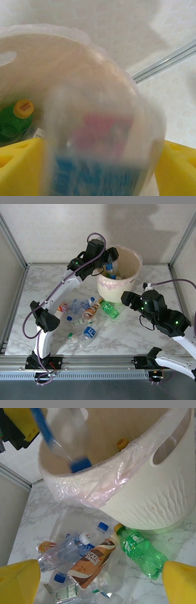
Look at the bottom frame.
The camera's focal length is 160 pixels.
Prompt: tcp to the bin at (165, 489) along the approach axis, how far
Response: 0.174 meters

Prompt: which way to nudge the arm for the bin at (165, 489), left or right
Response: right

